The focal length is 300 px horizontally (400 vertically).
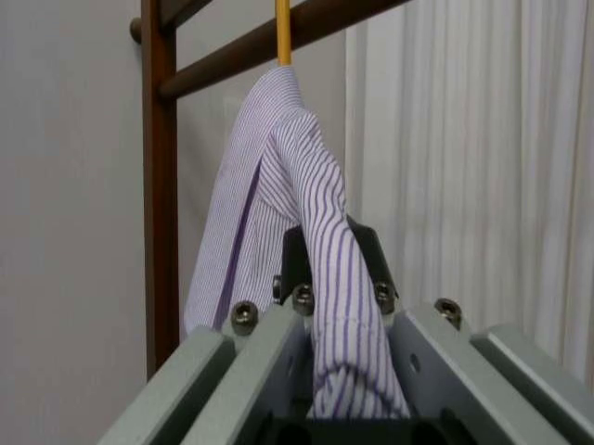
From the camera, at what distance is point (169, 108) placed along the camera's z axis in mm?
425

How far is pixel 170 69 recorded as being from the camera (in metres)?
0.422

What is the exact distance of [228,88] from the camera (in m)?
0.589

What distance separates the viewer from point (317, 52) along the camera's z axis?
0.708 m

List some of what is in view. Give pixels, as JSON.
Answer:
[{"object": "shirt", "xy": [269, 185]}]

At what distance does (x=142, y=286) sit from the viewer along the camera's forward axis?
0.492 m

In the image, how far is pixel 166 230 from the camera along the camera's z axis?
422mm

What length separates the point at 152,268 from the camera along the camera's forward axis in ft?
1.334
